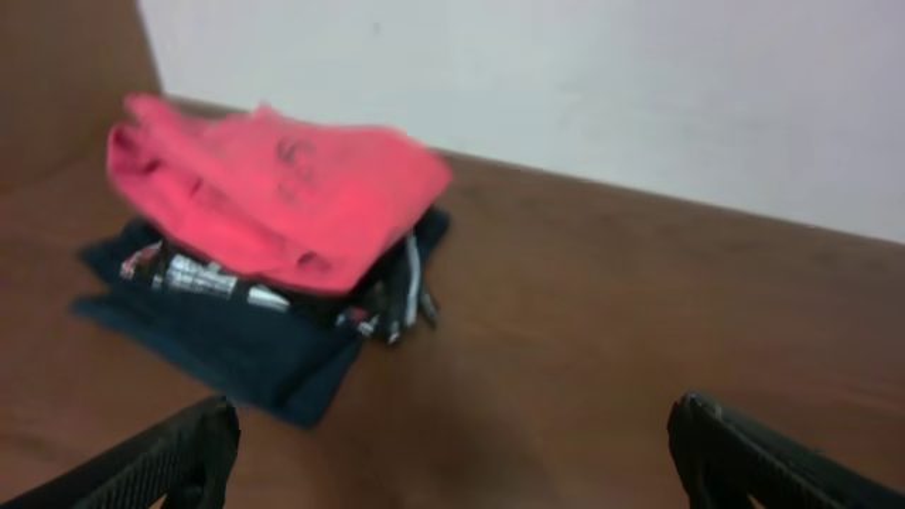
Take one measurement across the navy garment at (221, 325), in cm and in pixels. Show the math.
True size: about 25.4 cm
Opposite edges: (81, 255), (339, 384)
Size in the image = sqrt((339 - 81)^2 + (384 - 255)^2) = 288 px
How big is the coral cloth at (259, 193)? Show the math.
True size: about 23.6 cm
Opposite edges: (108, 167), (416, 221)
Size in the image = sqrt((416 - 108)^2 + (221 - 167)^2) = 313 px
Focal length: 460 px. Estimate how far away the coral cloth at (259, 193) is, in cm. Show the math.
Distance from the camera = focal length * true size / size in the image = 460 * 23.6 / 313 = 34.7 cm
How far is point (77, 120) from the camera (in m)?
0.622
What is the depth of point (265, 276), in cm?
37.0
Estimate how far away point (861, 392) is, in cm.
48.6
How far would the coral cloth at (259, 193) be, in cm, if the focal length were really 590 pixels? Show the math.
Distance from the camera = focal length * true size / size in the image = 590 * 23.6 / 313 = 44.5 cm
